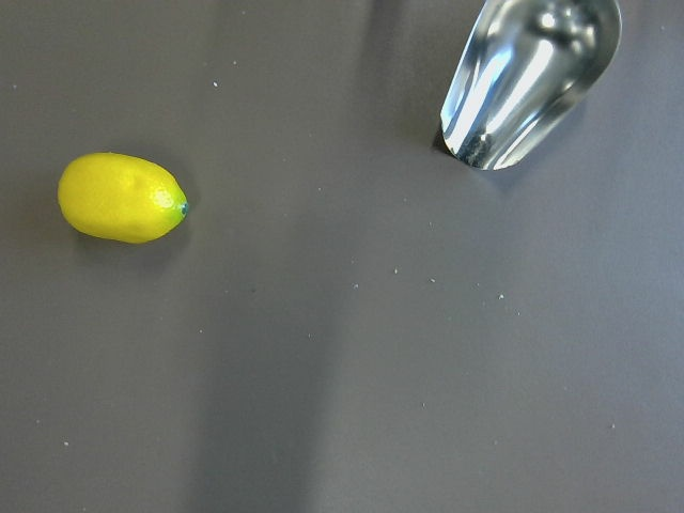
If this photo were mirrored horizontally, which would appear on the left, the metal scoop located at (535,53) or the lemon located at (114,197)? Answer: the metal scoop
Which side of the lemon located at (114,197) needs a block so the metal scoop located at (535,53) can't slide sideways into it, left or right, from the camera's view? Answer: right
